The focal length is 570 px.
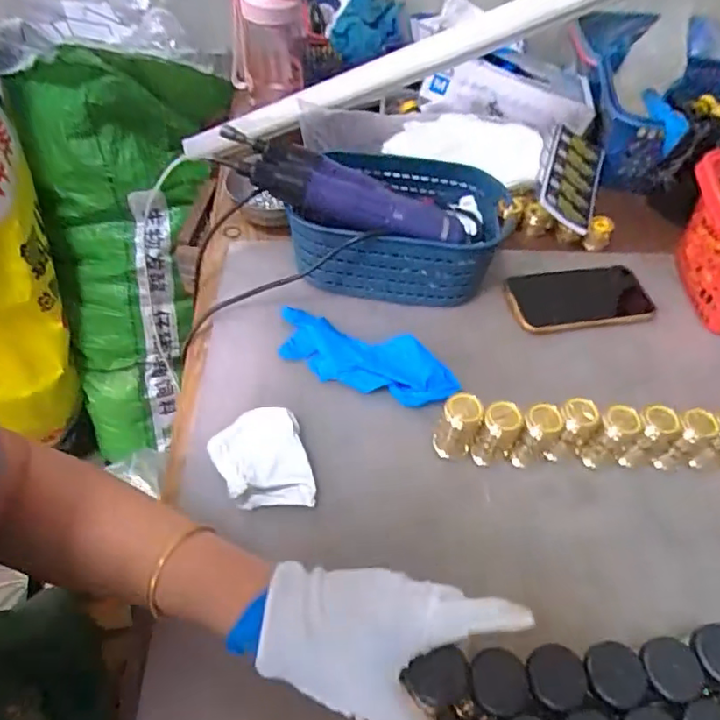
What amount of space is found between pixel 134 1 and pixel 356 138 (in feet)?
1.264

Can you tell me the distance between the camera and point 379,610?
33.5cm

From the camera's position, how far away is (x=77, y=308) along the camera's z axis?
0.871 metres

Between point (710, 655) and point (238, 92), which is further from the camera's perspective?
point (238, 92)

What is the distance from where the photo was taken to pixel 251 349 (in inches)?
21.78

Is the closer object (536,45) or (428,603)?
(428,603)

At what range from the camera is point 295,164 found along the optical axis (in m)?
0.543

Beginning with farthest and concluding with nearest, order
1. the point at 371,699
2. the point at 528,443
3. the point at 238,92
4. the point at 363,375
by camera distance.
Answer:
the point at 238,92, the point at 363,375, the point at 528,443, the point at 371,699

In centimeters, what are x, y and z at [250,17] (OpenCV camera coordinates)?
(-12.1, -38.0, 63.3)

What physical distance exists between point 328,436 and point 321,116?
1.169 feet

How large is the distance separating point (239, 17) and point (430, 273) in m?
0.398

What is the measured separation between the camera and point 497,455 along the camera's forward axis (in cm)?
49.5

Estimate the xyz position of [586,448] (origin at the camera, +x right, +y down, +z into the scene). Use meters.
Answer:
(0.196, 0.076, 0.494)

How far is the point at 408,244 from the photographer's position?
53.4 centimetres

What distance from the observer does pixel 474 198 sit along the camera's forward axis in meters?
0.627

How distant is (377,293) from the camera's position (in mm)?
584

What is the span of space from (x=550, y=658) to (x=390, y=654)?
0.098 m

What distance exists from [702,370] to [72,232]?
0.828 metres

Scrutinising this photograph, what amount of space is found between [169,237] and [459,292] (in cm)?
46.0

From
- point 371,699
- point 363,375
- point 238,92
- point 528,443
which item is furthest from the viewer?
point 238,92

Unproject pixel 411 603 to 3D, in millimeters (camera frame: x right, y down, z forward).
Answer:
(30, 143, 335)

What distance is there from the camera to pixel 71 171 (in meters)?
0.761

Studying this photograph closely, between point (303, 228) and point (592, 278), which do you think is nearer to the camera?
point (303, 228)
